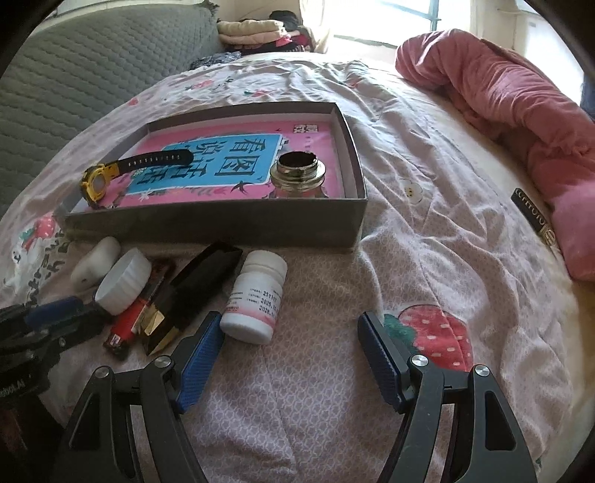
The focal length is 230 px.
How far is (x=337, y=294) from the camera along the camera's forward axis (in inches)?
4.97

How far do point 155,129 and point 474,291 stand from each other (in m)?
0.45

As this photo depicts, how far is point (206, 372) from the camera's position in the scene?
8.7cm

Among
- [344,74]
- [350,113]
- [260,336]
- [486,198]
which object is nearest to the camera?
[260,336]

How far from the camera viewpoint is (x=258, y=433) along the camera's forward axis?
3.22 inches

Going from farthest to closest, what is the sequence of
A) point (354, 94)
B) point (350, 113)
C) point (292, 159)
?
1. point (354, 94)
2. point (350, 113)
3. point (292, 159)

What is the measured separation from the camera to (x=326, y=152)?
0.22 m

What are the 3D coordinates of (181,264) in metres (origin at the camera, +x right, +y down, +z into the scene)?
(-0.077, 0.007, 0.146)

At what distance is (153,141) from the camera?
10.87 inches

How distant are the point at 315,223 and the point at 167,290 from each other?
97 millimetres

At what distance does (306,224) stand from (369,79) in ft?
1.64

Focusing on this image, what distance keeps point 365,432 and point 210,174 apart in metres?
0.23

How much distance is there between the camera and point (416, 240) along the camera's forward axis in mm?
161

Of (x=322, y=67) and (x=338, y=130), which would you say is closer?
(x=338, y=130)

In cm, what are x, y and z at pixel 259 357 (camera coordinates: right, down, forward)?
(-1.8, 5.3, 11.0)

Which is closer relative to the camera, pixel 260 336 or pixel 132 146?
pixel 260 336

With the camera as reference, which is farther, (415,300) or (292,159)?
(292,159)

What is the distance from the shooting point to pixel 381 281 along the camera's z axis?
0.413 feet

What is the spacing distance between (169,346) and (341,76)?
2.433ft

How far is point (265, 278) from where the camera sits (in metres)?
0.12

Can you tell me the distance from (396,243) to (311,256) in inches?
2.16

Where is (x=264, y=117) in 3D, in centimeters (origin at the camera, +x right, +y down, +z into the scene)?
(-4.1, -19.3, 27.8)

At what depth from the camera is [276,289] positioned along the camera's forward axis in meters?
0.12
